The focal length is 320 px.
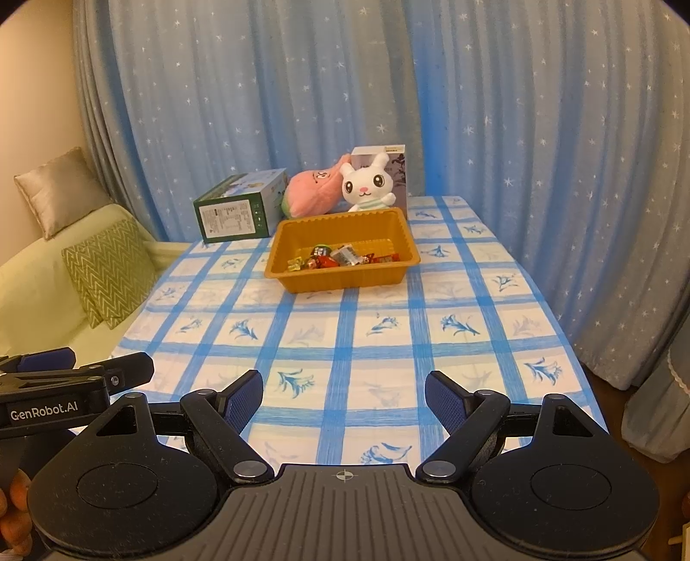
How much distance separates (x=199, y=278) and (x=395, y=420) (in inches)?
21.49

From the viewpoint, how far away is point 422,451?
1.071 ft

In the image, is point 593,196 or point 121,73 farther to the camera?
point 121,73

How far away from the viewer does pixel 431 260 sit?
2.116 feet

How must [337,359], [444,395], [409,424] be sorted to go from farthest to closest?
[337,359]
[409,424]
[444,395]

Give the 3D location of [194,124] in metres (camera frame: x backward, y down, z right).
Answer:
(-1.068, -0.705, -0.605)

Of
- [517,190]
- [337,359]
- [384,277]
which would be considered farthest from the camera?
[517,190]

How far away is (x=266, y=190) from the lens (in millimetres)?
796

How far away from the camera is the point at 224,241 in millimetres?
832

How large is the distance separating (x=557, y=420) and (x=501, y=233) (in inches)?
40.56

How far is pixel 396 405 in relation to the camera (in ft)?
1.262

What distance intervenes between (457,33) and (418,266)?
0.711 meters

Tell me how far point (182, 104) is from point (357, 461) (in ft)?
4.538

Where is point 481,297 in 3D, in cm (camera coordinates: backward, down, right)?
(-53.3, -0.2, 24.1)

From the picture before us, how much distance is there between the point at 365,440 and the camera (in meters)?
0.350

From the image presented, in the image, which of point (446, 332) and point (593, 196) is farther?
point (593, 196)

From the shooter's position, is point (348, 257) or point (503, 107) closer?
point (348, 257)

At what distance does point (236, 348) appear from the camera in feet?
1.647

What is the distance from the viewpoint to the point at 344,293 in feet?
1.934

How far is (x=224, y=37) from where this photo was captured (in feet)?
2.570

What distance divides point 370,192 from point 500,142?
0.460 meters

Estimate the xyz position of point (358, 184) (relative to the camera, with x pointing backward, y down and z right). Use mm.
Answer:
(-719, -265, 33)

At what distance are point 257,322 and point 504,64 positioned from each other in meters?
0.922
